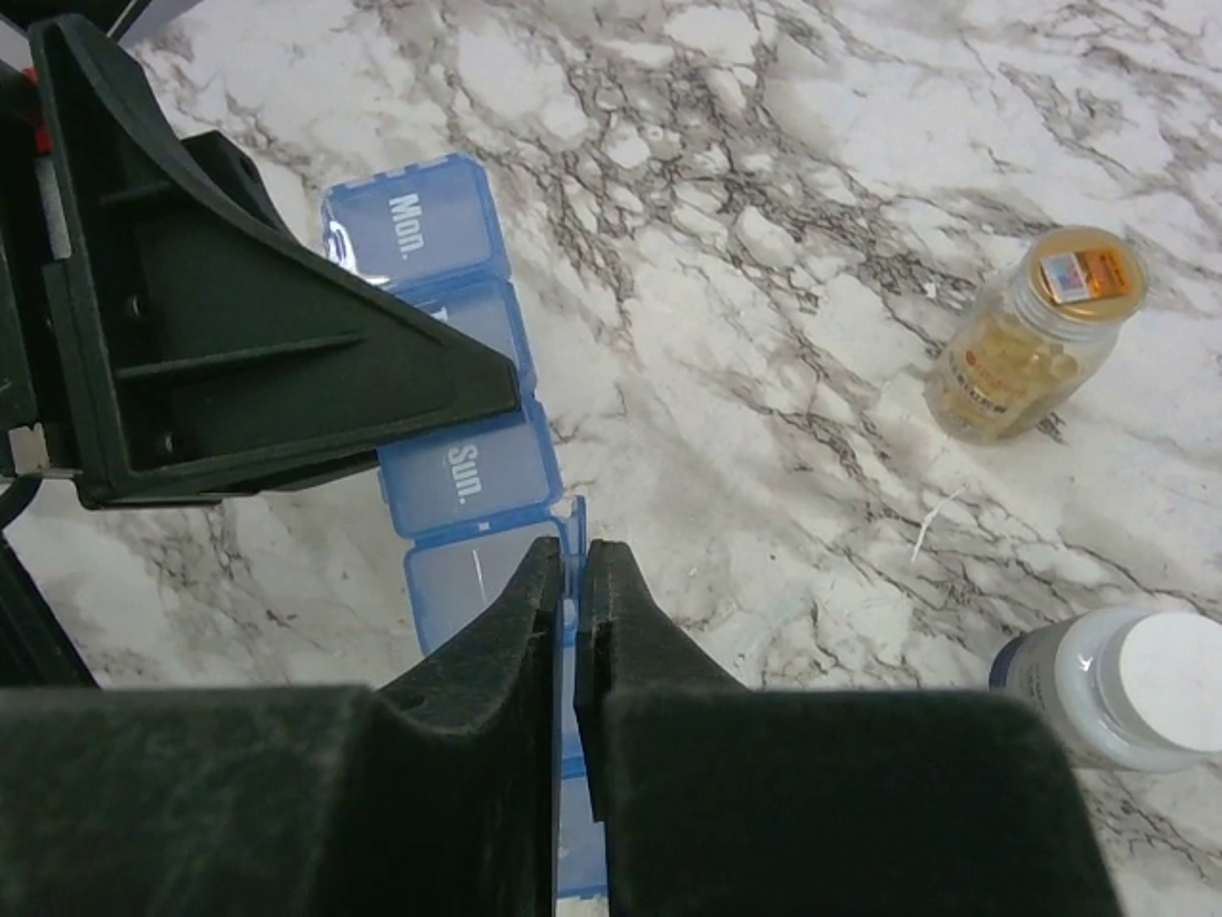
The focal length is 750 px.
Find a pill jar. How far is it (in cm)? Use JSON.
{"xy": [1121, 679], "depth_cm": 21.0}
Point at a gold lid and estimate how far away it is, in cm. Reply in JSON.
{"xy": [1083, 272], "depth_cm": 24.7}
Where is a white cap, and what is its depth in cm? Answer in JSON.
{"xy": [1159, 673], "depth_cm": 21.0}
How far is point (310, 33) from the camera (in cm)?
45.4
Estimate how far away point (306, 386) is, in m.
0.163
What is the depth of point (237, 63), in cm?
45.0
